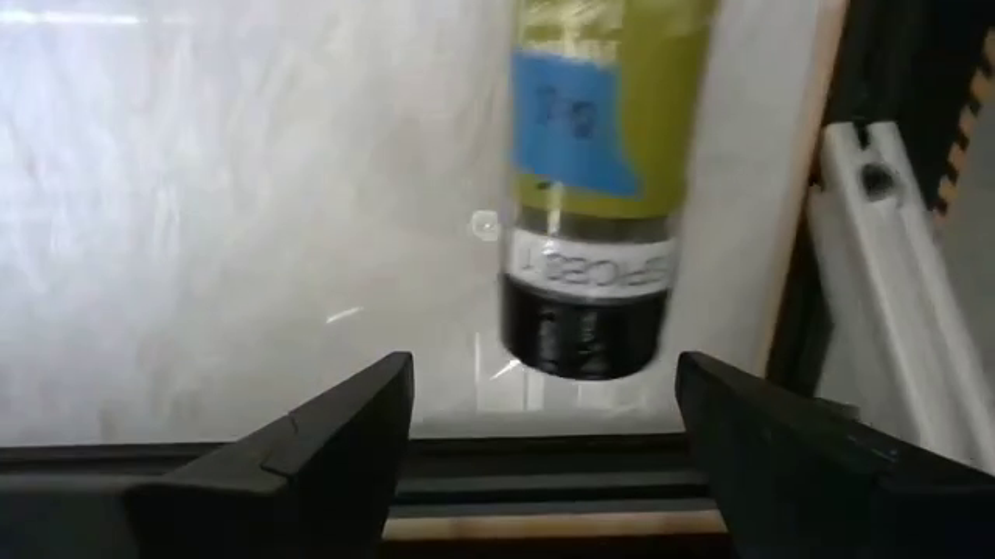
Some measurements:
Q1. Does reaching the black rail at (x=591, y=486) with the camera take a longer move than reaching the black-lidded jar at (x=593, y=185)?
a: no
b: yes
A1. b

Q2. If you set aside whichever of the black-lidded jar at (x=593, y=185) and the black rail at (x=591, y=486) is farther from the camera, is the black-lidded jar at (x=593, y=185) what remains?
a: no
b: yes
A2. b

